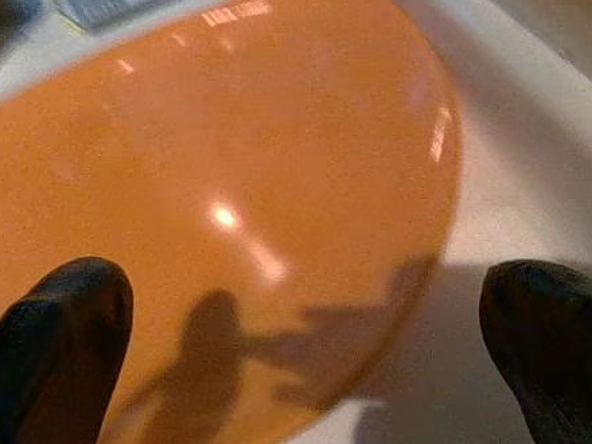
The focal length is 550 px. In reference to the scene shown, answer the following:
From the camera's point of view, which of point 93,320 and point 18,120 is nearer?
point 93,320

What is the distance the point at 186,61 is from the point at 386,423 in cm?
18.1

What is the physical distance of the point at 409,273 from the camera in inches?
5.26

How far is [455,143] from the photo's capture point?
6.17 inches

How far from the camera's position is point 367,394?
0.405 ft

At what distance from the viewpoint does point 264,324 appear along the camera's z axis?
138 millimetres

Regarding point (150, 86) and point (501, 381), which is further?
point (150, 86)

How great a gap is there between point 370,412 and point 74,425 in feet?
0.226

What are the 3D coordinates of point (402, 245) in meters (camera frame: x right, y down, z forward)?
(0.026, 0.006, 0.136)

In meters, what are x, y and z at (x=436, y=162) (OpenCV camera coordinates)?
(0.038, -0.016, 0.152)

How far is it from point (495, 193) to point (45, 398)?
12.0 centimetres

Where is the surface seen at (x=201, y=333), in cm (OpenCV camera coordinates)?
(-2.5, 2.9, 14.2)

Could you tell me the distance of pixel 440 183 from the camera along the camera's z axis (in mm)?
148

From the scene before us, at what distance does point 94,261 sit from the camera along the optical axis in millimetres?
92

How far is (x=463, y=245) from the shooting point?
142 mm

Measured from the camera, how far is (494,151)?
0.149m

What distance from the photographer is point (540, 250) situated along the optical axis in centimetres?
13.2

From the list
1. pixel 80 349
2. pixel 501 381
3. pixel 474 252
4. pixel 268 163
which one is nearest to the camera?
pixel 80 349

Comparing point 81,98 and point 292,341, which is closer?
point 292,341

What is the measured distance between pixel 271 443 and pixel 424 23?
135 mm

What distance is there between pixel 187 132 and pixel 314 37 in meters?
0.062

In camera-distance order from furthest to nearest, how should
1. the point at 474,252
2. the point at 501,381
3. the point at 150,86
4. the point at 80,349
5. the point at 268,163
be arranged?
the point at 150,86 → the point at 268,163 → the point at 474,252 → the point at 501,381 → the point at 80,349

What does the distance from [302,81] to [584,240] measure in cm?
11.4
